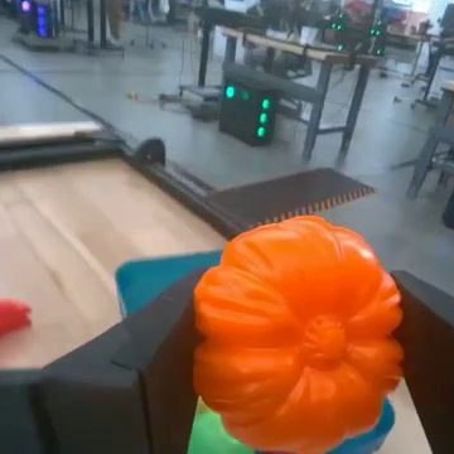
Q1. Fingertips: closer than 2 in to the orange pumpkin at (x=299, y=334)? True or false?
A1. true

